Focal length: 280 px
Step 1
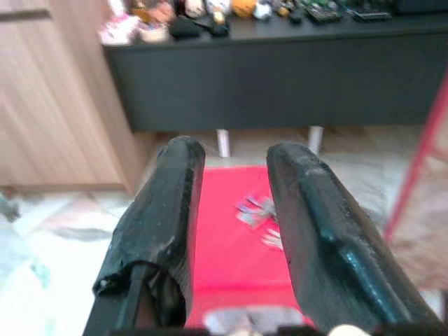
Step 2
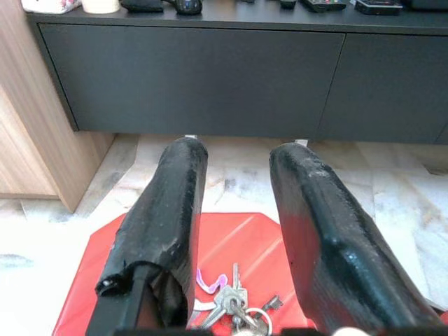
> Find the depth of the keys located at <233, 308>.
Approx. 11.0 in.
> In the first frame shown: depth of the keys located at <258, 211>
Approx. 19.2 in.
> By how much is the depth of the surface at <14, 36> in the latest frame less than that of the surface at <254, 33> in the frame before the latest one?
10.2 in.
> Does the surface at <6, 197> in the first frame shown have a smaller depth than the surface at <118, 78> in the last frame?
No.
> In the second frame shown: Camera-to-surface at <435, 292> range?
Approx. 29.5 in.
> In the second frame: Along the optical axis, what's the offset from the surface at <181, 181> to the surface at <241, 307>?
Approx. 8.4 in.
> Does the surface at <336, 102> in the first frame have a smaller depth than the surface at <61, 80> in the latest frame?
No.
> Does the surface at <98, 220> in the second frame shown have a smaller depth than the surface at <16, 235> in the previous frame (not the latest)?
Yes.
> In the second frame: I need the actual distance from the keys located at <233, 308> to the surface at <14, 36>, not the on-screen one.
Approx. 30.1 in.
